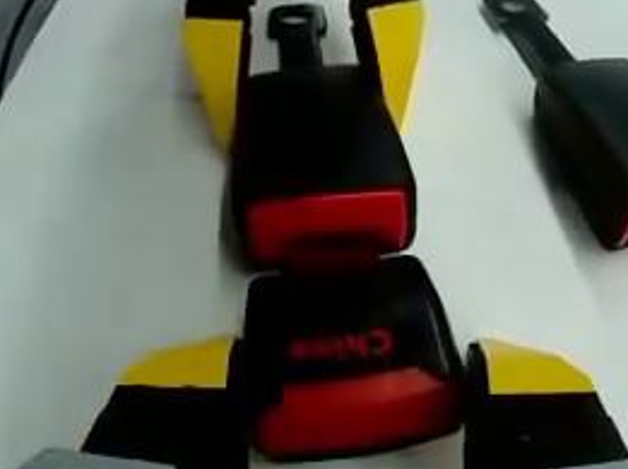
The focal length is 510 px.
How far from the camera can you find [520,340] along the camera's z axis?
0.453 ft

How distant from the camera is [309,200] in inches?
5.36

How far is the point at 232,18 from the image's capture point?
0.160 metres

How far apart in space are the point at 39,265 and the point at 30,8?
0.725 ft

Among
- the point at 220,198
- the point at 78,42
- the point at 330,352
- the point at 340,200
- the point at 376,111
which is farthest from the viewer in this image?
the point at 78,42

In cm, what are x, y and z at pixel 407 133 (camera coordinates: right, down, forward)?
(3.6, -3.8, 19.0)

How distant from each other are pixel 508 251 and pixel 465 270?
1.6 centimetres

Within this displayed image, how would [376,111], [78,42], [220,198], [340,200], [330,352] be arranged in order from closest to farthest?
[330,352] < [340,200] < [376,111] < [220,198] < [78,42]

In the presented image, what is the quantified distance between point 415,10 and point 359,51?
0.025 m

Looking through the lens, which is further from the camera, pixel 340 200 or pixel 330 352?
pixel 340 200

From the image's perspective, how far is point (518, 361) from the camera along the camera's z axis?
101 mm

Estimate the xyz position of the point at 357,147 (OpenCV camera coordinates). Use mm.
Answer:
(13, -25, 148)

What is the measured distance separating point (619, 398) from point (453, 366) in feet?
0.193

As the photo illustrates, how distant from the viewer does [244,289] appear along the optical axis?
0.159m

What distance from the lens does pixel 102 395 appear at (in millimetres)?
141

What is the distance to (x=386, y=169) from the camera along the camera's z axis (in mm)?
141

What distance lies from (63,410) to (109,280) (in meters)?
0.048

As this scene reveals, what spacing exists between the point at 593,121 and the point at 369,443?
0.405ft

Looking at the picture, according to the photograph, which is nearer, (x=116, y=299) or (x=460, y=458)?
(x=460, y=458)

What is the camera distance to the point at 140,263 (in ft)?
0.550

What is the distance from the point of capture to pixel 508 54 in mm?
213

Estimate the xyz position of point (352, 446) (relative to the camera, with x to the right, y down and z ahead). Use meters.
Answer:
(0.008, 0.049, 0.110)

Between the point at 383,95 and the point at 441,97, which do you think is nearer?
the point at 383,95
